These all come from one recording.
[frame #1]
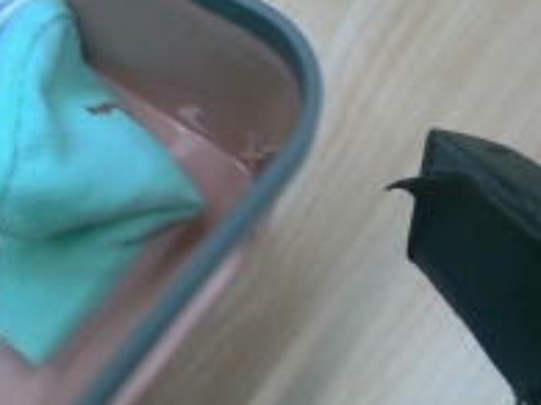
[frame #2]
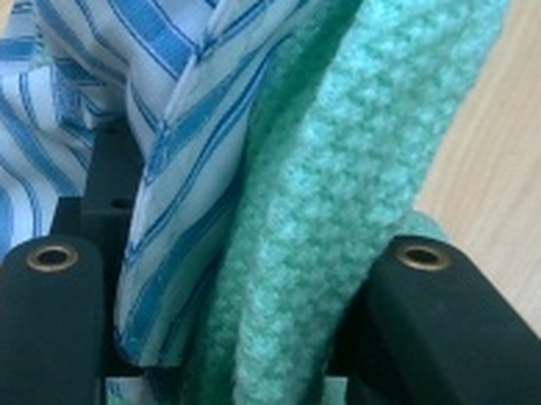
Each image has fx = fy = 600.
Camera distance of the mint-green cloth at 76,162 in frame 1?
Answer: 20.5cm
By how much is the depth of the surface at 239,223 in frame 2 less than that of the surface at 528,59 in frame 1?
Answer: 21.0cm
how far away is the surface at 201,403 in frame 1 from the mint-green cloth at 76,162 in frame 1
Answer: 9.9cm
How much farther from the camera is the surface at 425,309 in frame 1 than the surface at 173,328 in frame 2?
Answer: 15.4cm
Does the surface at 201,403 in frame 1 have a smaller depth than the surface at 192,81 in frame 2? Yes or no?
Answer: no
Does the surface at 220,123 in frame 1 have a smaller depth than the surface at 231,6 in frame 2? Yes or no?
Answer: no
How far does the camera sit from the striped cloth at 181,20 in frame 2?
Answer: 7.6cm
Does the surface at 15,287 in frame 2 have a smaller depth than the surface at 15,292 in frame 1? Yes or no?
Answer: yes
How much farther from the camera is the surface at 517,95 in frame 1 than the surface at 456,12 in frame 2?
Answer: 21.5cm
